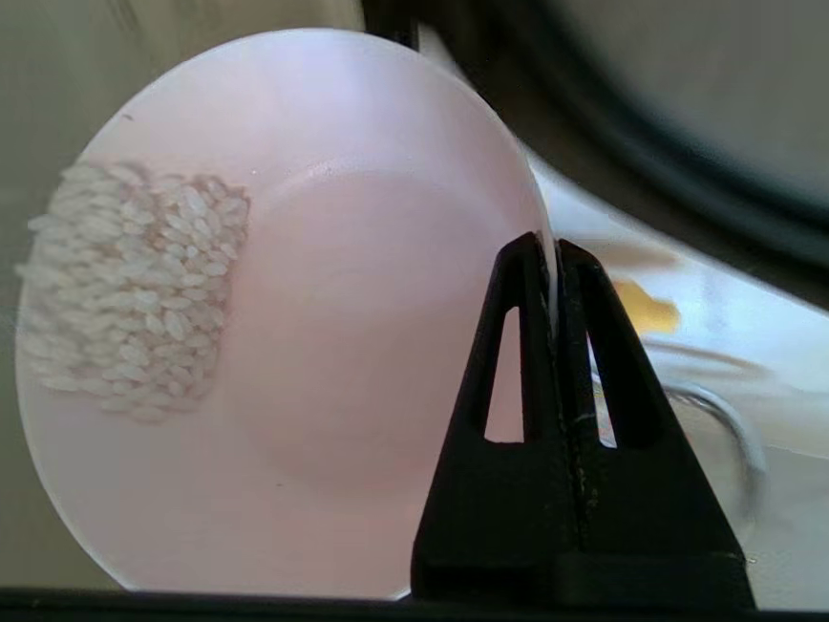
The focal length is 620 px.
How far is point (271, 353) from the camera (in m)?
0.18
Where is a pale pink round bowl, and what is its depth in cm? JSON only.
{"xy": [254, 496], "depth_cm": 17.0}
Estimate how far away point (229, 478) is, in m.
0.17
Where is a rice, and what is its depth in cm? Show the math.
Location: (139, 236)
Edges: (97, 397), (148, 172)
Size in pixels = sqrt((148 - 97)^2 + (397 - 172)^2) = 231 px
True size ≈ 6.1 cm
Depth = focal length * true size / size in pixels = 620 * 6.1 / 231 = 16.4 cm
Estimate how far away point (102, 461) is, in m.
0.15
